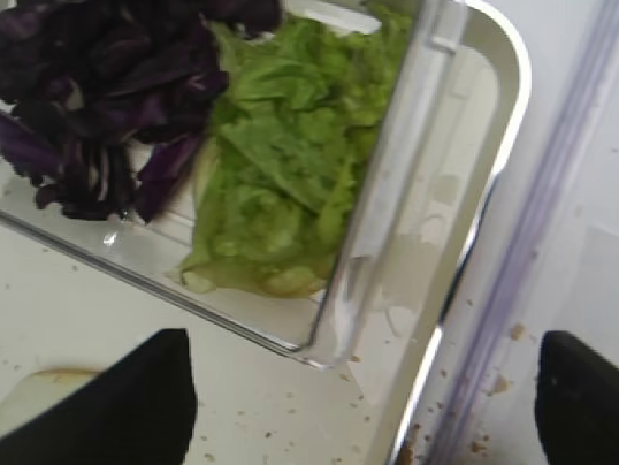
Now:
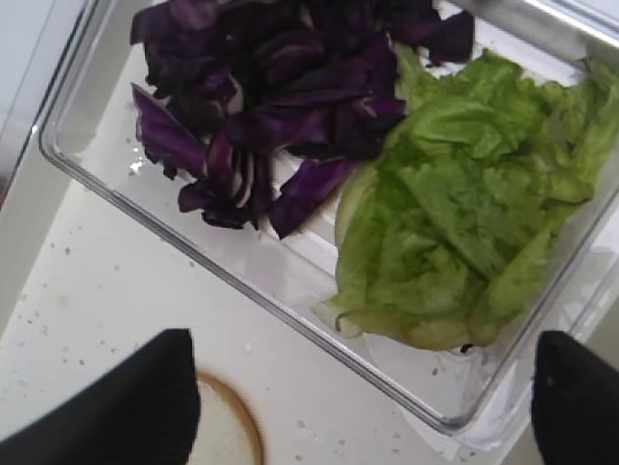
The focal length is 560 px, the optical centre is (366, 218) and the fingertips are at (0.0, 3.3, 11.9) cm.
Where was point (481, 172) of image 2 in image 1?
[296, 119]
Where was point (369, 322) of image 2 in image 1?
[219, 276]
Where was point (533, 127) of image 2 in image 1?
[340, 73]
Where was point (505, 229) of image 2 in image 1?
[327, 166]
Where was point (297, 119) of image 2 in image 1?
[135, 106]
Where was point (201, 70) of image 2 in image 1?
[40, 77]
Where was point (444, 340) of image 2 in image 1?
[302, 285]
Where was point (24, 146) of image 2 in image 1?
out of view
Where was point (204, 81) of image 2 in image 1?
[46, 87]
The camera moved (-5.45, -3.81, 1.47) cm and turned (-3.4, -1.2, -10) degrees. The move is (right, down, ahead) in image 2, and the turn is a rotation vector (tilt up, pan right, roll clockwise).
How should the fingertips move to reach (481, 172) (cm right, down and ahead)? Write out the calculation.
Match in image 1: (296, 119)
Lens distortion: small
With the camera's turn undone = (296, 119) rotated by (3.4, 1.2, 10) degrees = (328, 75)
Shift in x = 328 - 481 = -153 px
Pixels from centre = 328 - 366 = -38 px
Depth = (focal length × move right - pixels from centre × move ahead) / shift = (560 × (-5.45) - (-38) × 1.47) / (-153) = (-3052 - (-55.86)) / (-153) = -2996.14 / (-153) = 19.6 cm
Right of the camera = (x - centre x) × depth / focal length = (481 - 366) × 19.6 / 560 = 4.0 cm
Down from the camera = (y - centre y) × depth / focal length = (172 - 218) × 19.6 / 560 = -1.6 cm
From the fingertips = (right, down, depth) - fingertips = (4.0, -1.6, 19.6) - (0.0, 3.3, 11.9) = (4.0, -4.9, 7.7) cm
Between the fingers? no
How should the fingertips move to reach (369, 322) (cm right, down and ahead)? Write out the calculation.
Match in image 1: (219, 276)
Lens distortion: small
With the camera's turn undone = (219, 276) rotated by (3.4, 1.2, 10) degrees = (227, 217)
Shift in x = 227 - 369 = -142 px
Pixels from centre = 227 - 366 = -139 px
Depth = (focal length × move right - pixels from centre × move ahead) / shift = (560 × (-5.45) - (-139) × 1.47) / (-142) = (-3052 - (-204.33)) / (-142) = -2847.67 / (-142) = 20.1 cm
Right of the camera = (x - centre x) × depth / focal length = (369 - 366) × 20.1 / 560 = 0.1 cm
Down from the camera = (y - centre y) × depth / focal length = (322 - 218) × 20.1 / 560 = 3.7 cm
From the fingertips = (right, down, depth) - fingertips = (0.1, 3.7, 20.1) - (0.0, 3.3, 11.9) = (0.1, 0.4, 8.2) cm
Between the fingers? no
